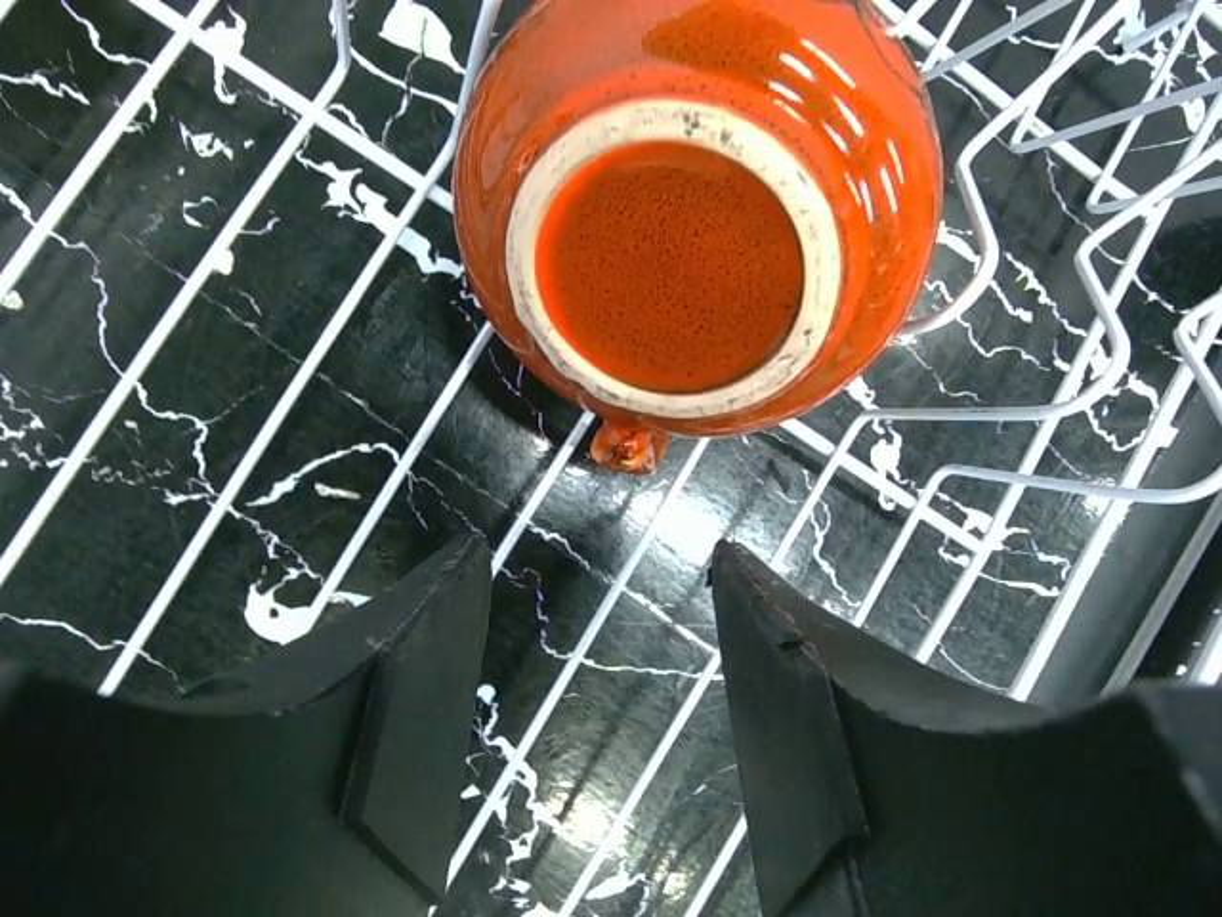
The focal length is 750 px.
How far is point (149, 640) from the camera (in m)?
0.183
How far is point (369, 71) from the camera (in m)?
0.194
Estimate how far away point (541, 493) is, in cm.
20.0
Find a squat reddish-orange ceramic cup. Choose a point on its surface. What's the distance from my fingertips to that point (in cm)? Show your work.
Where the fingertips would meet: pixel (604, 562), depth ≈ 14.9 cm
Squat reddish-orange ceramic cup: pixel (697, 182), depth ≈ 10.3 cm
Forward = object depth - fingertip depth = 10.3 - 14.9 = -4.6 cm
Right of the fingertips ≈ 1.4 cm
Down from the fingertips ≈ -5.9 cm
Total distance = √(forward² + right² + down²) = √((-4.6)² + 1.4² + (-5.9)²) = 7.6 cm
